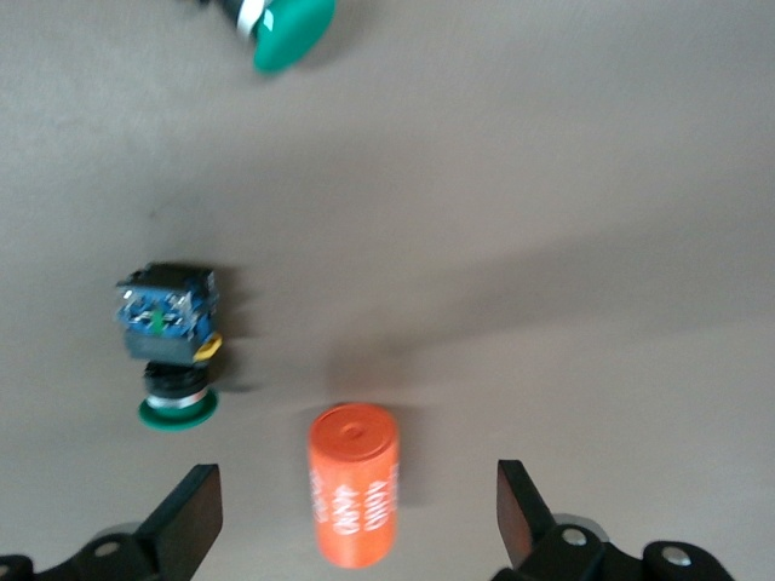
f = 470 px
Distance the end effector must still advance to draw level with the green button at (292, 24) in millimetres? In the pointing direction, the distance still to close between the jaws and the green button at (292, 24) is 7mm.
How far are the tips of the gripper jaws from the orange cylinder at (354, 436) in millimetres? The orange cylinder at (354, 436) sits 78mm from the gripper's fingertips.
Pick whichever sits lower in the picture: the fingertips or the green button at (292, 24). The fingertips are lower in the picture.
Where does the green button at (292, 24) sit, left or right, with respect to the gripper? The green button at (292, 24) lies to the gripper's left.
